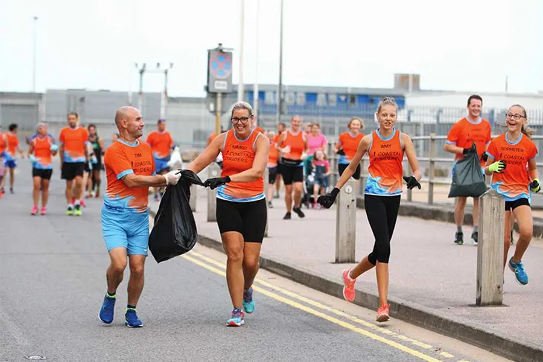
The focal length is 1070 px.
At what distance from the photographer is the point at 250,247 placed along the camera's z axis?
9.07 metres

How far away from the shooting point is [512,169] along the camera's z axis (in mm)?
10492

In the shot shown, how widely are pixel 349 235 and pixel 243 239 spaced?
12.2 feet

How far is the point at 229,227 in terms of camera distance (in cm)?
895

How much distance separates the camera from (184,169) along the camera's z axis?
28.9ft

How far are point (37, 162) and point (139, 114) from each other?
1285cm

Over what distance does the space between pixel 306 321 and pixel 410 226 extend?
967 cm

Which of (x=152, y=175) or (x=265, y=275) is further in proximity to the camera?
(x=265, y=275)

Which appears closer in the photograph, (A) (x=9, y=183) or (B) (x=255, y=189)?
(B) (x=255, y=189)

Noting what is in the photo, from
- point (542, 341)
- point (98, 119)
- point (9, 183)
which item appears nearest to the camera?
point (542, 341)

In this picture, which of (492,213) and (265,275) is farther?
(265,275)

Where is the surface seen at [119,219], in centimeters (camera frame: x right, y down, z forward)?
(-123, 31, 866)

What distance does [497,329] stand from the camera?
815cm

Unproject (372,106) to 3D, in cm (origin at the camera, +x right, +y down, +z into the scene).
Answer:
(589, -435, 6244)

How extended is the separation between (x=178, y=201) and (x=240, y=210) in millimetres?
526

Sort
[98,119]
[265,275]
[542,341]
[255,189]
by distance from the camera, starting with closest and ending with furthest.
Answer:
[542,341] < [255,189] < [265,275] < [98,119]

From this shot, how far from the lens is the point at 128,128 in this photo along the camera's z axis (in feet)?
28.3

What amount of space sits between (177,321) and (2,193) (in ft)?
65.6

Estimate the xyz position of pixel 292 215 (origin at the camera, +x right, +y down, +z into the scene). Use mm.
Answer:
(414, 690, 21281)

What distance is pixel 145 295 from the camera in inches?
427

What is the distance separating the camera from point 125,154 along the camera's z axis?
28.2 ft

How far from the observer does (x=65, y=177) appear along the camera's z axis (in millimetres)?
20562

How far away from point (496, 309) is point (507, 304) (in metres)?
0.32
